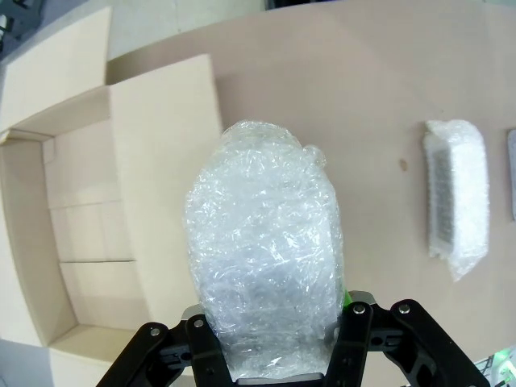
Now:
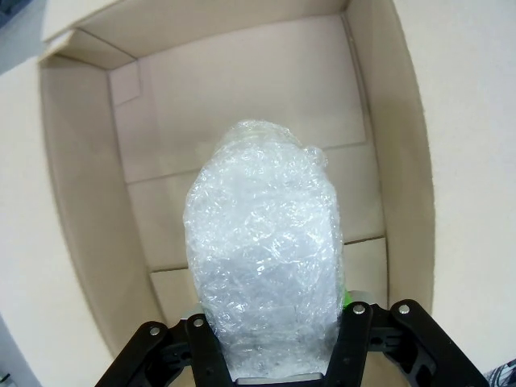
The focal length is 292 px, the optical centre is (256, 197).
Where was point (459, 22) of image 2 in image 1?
[150, 124]
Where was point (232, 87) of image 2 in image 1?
[94, 158]
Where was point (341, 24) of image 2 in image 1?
hidden
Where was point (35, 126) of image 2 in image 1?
out of view
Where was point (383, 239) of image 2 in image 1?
hidden
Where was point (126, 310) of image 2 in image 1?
[38, 279]
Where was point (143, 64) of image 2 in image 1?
[58, 140]
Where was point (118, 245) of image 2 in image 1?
[38, 243]
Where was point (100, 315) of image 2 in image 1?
[20, 276]
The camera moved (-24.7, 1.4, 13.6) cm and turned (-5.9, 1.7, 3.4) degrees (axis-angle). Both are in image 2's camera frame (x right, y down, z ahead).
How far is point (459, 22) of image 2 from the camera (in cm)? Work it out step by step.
In image 1: (150, 124)
Lens distortion: too large to triangulate
Depth ≈ 12.6 cm
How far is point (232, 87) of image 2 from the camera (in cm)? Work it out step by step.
In image 1: (94, 158)
Lens distortion: too large to triangulate
Depth ≈ 25.2 cm
